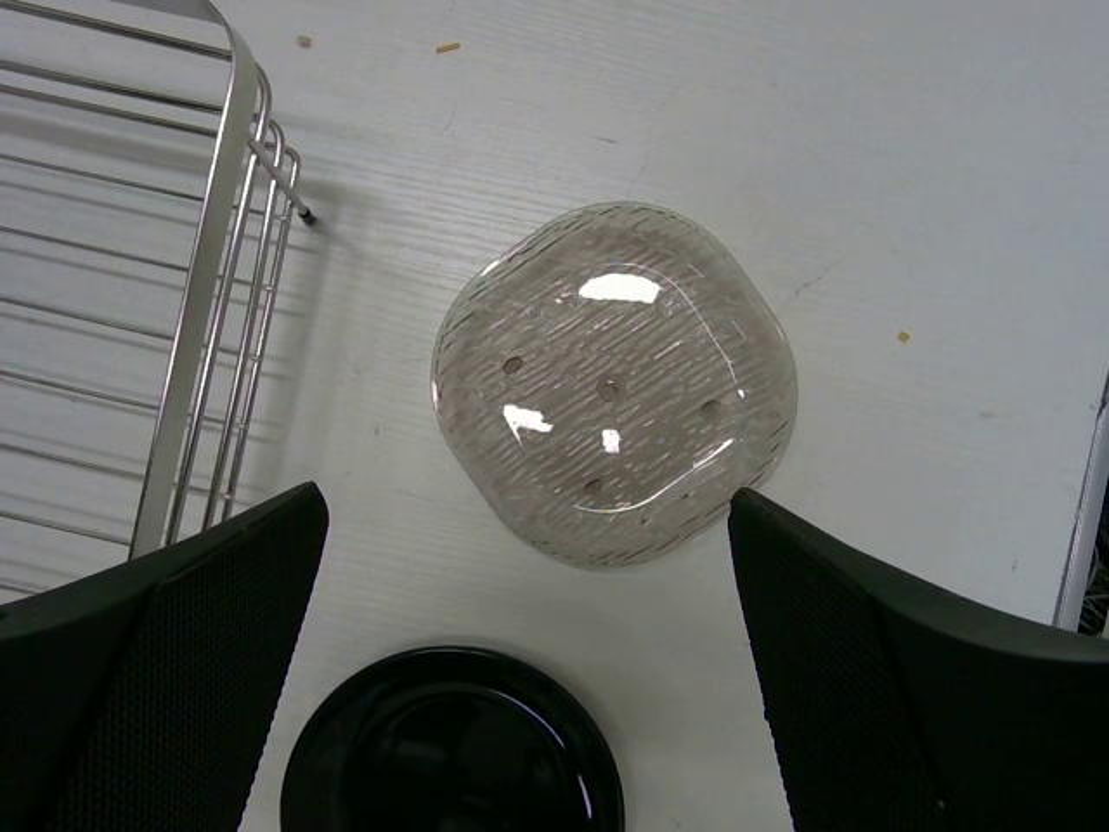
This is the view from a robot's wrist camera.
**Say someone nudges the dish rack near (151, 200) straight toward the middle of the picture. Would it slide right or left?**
right

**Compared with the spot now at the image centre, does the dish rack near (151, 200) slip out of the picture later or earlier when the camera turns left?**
later

